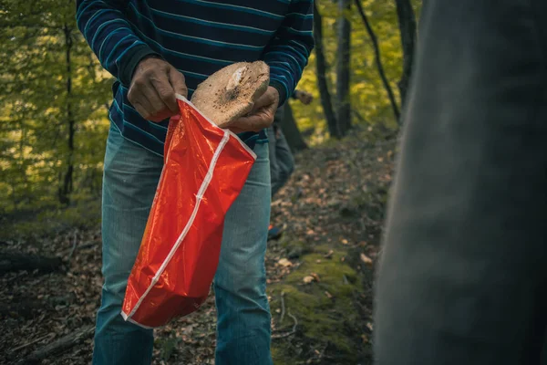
Prompt: Please identify which of pixel column 417, row 109 and pixel column 206, row 235 is nearest the camera.
Response: pixel column 417, row 109

Prompt: What's the depth to the orange plastic bag at column 185, row 219?
Response: 125 centimetres

Prompt: Let me know whether the mushroom cap at column 232, row 91 is farther from the camera than 200 centimetres. Reply YES or NO.
Response: NO

Prompt: Tell me whether the sweater cuff at column 134, row 62 is closer to the camera than pixel column 306, row 31. Reply YES or NO.
Response: YES

